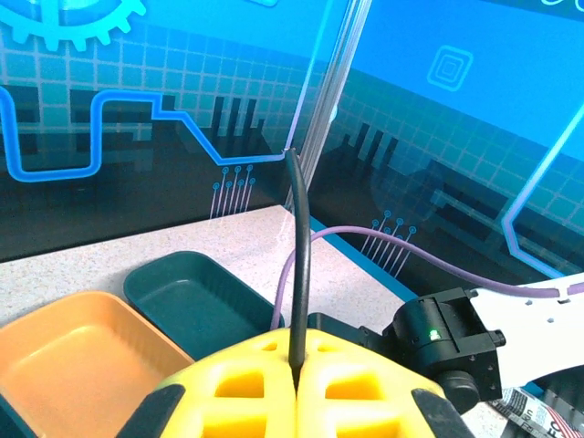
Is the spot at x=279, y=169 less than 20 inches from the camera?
no
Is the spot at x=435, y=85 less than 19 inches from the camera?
no
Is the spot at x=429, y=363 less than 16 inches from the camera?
yes
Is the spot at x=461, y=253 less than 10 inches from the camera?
no
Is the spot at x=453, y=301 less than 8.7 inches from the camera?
no
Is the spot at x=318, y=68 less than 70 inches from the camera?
yes
